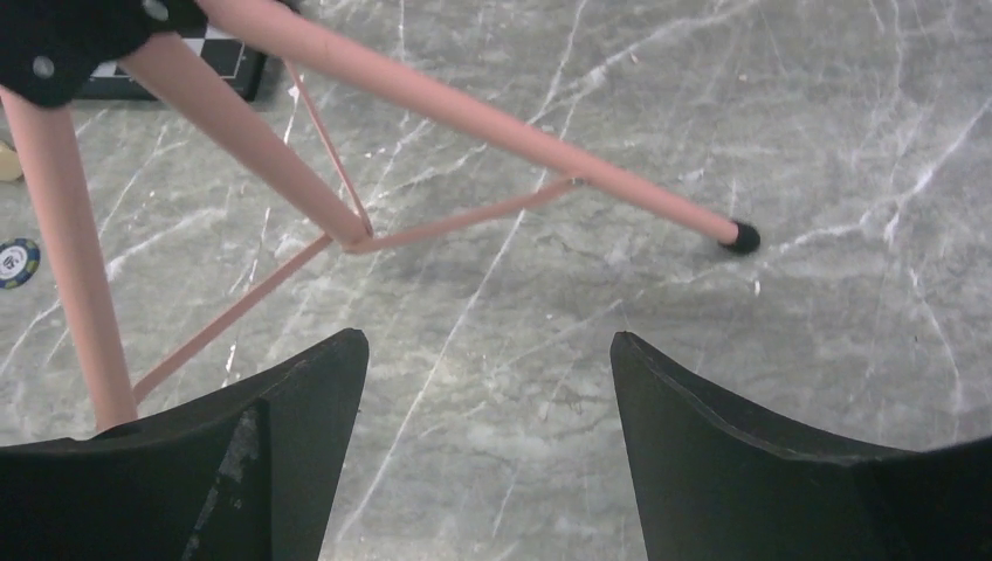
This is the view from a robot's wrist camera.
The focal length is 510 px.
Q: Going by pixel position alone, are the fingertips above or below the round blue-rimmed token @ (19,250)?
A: In the picture, the fingertips are below the round blue-rimmed token @ (19,250).
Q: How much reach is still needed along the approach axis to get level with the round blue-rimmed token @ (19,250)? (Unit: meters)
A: 0.181 m or so.
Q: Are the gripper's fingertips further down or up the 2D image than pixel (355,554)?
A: In the 2D image, the gripper's fingertips appear further up.
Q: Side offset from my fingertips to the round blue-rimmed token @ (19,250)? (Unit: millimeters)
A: It's 367 mm to the left.
